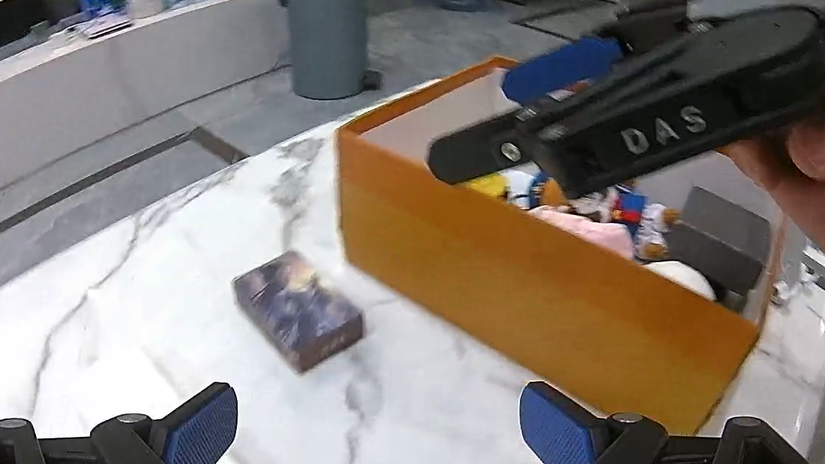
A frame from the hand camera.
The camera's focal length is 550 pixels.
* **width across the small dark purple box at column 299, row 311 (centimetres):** 5
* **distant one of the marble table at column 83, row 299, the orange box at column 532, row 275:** marble table
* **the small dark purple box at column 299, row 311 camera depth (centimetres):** 32
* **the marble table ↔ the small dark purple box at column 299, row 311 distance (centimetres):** 18
